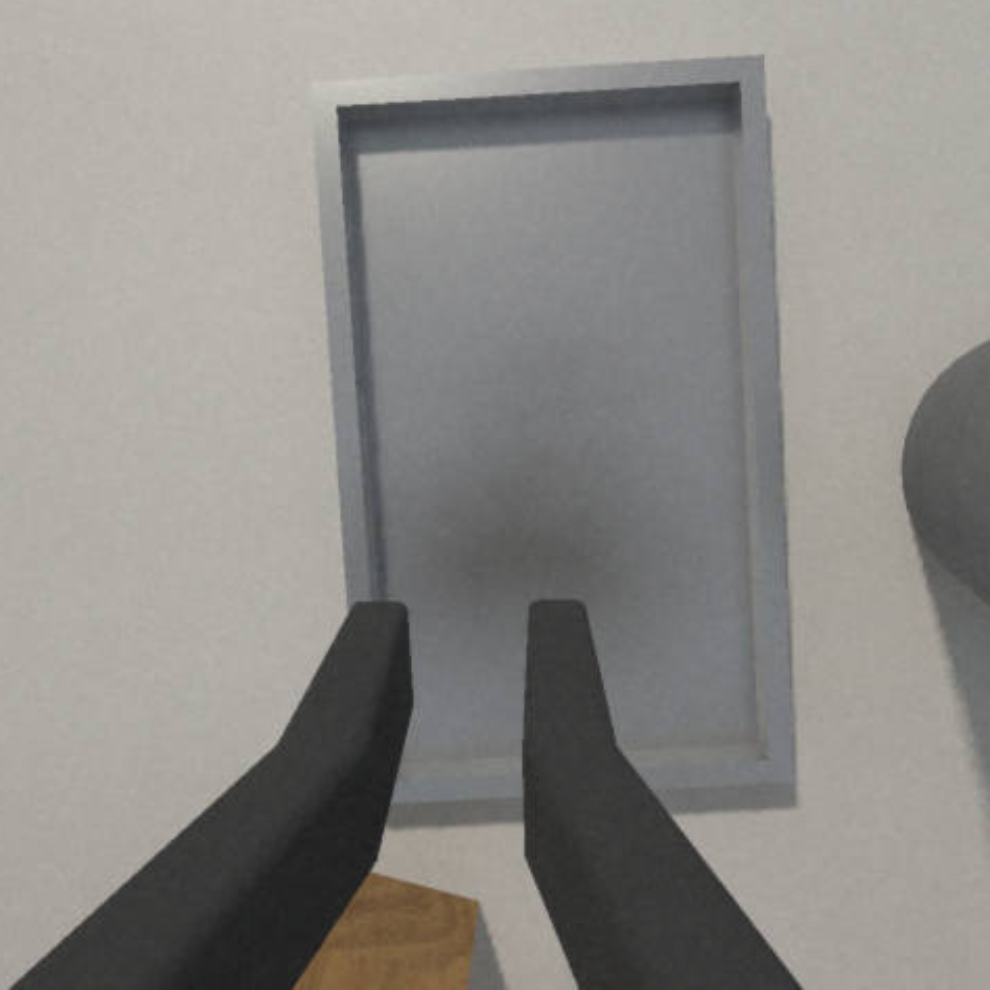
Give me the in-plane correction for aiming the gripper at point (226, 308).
Left: 6.1 centimeters, then up: 1.8 centimeters
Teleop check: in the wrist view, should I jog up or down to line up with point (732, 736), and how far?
Down: 7.0 centimeters
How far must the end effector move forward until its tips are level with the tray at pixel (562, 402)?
11.1 centimeters
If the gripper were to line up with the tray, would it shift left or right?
Right
